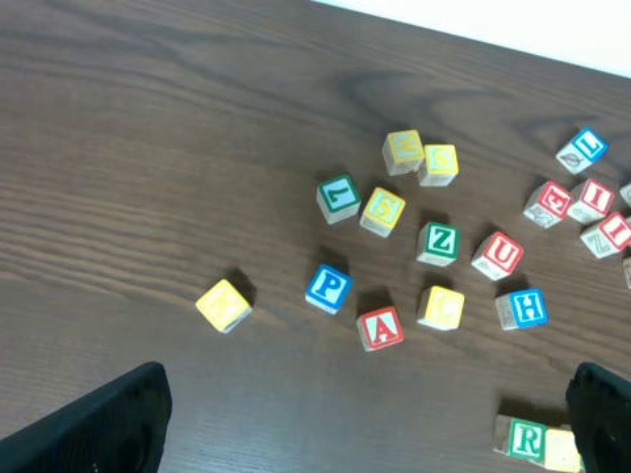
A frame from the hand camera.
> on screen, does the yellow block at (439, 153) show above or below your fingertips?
above
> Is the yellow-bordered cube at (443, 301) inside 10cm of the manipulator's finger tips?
no
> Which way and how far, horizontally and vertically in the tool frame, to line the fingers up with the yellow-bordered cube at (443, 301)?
6.6cm right; 13.7cm down
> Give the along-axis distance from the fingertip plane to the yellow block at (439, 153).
32.6cm
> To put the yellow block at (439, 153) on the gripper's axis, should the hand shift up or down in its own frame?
down
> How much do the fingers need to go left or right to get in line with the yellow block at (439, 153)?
6.9cm right
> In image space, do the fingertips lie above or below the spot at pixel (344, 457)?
above
